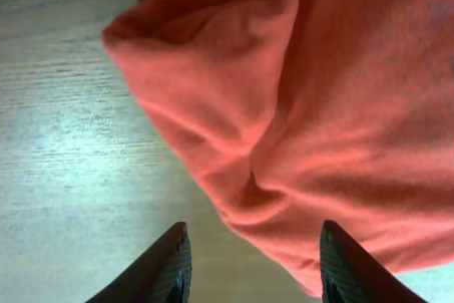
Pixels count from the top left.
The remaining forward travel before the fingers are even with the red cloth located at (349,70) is 5.9 cm.
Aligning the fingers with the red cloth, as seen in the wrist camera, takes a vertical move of 3.3 cm up.
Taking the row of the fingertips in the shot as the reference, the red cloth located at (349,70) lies above it.
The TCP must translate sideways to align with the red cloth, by 3.8 cm right.
